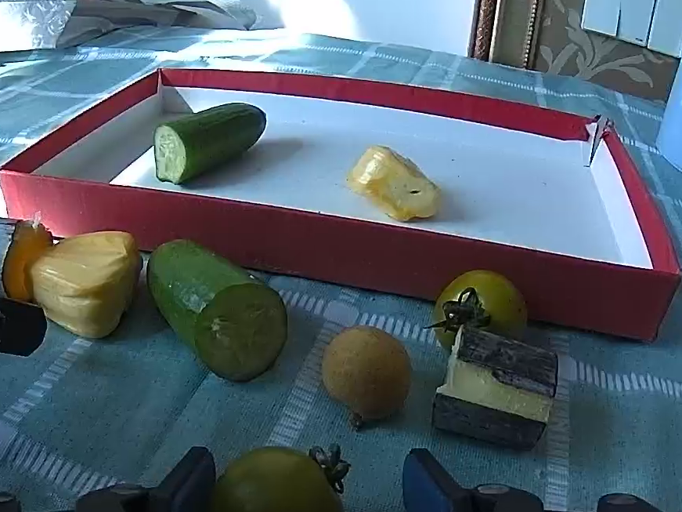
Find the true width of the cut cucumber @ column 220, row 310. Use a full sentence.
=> The physical width of the cut cucumber @ column 220, row 310 comes out to 3.1 centimetres.
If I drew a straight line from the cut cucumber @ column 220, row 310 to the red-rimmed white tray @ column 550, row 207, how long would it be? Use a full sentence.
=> A string stretched from the cut cucumber @ column 220, row 310 to the red-rimmed white tray @ column 550, row 207 would measure 21.4 centimetres.
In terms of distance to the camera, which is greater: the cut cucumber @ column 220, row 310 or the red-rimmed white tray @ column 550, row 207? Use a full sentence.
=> Between the cut cucumber @ column 220, row 310 and the red-rimmed white tray @ column 550, row 207, the greater distance from the camera belongs to the red-rimmed white tray.
